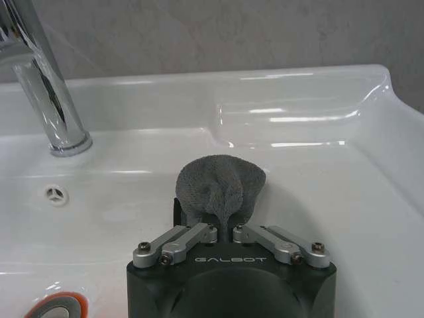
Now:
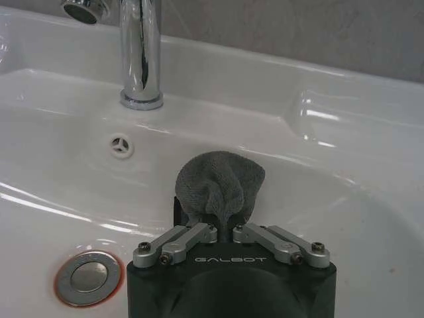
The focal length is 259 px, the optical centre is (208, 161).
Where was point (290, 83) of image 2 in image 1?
[204, 95]
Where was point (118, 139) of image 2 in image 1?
[51, 189]
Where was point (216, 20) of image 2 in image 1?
[121, 54]
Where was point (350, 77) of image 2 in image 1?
[257, 76]
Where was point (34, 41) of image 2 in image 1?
out of view
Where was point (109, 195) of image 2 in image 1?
[60, 240]
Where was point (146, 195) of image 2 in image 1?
[93, 233]
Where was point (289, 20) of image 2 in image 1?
[186, 38]
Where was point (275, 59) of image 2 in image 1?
[184, 76]
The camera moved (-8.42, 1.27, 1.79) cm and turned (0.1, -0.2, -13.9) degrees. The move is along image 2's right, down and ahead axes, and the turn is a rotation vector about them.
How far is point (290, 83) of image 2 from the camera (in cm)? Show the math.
Same point in image 1: (204, 95)
Lens distortion: small
Corrected for the turn = (204, 95) rotated by (-0.1, 0.2, 13.9) degrees = (221, 97)
Disparity in x = 221 - 290 = -69 px
Pixels from centre = 221 - 208 = 13 px
Depth = (focal length * move right - pixels from centre * move ahead) / disparity = (259 * (-8.42) - 13 * 1.79) / (-69) = (-2180.78 - 23.27) / (-69) = -2204.05 / (-69) = 31.9 cm
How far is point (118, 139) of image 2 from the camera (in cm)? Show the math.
Same point in image 1: (51, 189)
Lens distortion: small
Corrected for the turn = (51, 189) rotated by (-0.1, 0.2, 13.9) degrees = (50, 151)
Disparity in x = 50 - 118 = -68 px
Pixels from centre = 50 - 208 = -158 px
Depth = (focal length * move right - pixels from centre * move ahead) / disparity = (259 * (-8.42) - (-158) * 1.79) / (-68) = (-2180.78 - (-282.82)) / (-68) = -1897.96 / (-68) = 27.9 cm
